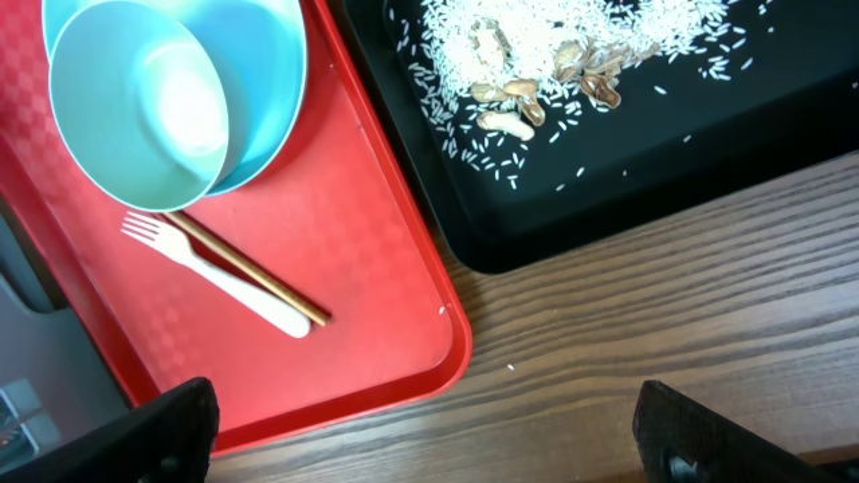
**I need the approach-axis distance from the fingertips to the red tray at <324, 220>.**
about 8.3 in

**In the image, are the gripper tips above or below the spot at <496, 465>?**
above

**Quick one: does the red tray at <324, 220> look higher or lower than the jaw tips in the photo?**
higher

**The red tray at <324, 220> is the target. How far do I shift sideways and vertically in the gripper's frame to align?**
left: 2.8 in, down: 1.7 in

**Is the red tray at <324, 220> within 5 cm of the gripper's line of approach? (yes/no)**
no

